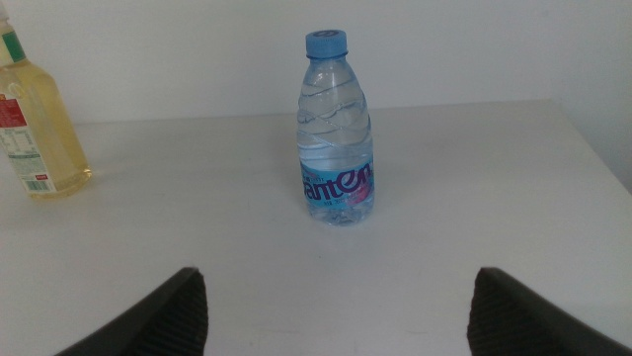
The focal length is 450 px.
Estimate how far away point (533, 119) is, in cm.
56.4
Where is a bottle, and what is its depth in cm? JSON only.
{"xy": [334, 139], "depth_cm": 35.8}
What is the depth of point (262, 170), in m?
0.518
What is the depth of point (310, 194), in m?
0.400
